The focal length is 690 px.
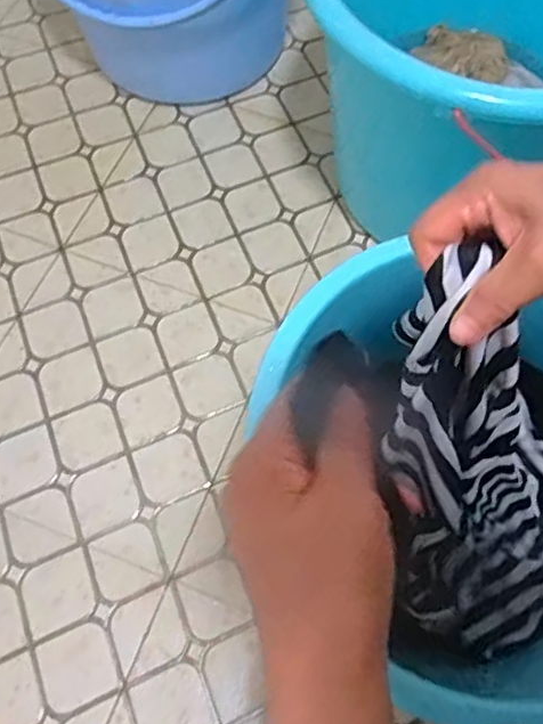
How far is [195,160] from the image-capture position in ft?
3.068

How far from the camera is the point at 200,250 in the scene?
0.891 metres

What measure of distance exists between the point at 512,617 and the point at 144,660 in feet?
1.197

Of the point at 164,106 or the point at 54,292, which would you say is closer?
the point at 54,292

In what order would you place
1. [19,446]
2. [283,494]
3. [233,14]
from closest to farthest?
[283,494] < [19,446] < [233,14]

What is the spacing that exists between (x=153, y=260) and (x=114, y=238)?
0.207ft

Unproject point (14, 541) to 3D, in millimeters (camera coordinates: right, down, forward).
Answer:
(-269, 183, 783)

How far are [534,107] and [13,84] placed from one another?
794mm

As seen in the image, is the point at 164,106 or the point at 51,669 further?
the point at 164,106

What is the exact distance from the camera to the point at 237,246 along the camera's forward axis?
89.0 cm

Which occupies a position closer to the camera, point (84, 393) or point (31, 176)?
point (84, 393)

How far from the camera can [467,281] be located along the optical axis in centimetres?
32.7

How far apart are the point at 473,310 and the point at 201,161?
693mm

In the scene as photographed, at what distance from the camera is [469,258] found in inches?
12.99

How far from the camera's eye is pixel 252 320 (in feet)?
2.791

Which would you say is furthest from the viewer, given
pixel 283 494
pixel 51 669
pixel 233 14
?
pixel 233 14

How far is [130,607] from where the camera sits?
75.6 cm

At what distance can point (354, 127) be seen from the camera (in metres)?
0.752

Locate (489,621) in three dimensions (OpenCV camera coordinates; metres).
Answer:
(0.181, 0.210, 0.587)

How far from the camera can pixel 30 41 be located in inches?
40.41

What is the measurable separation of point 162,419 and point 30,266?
27.5 centimetres

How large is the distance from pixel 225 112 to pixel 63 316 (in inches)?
14.64

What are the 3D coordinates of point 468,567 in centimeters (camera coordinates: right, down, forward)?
(15.4, 15.6, 54.9)
